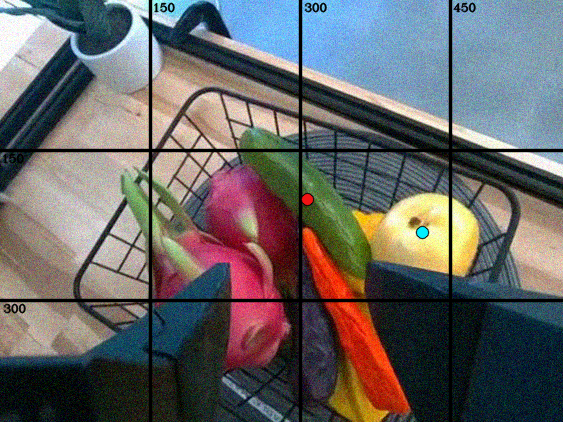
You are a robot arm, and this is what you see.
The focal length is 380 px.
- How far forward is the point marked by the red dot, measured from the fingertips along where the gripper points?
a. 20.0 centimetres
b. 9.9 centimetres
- a.
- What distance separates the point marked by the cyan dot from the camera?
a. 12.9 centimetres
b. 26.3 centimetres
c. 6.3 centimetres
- b.
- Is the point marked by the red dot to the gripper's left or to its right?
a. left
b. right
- b.
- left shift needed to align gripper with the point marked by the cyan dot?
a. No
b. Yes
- a.
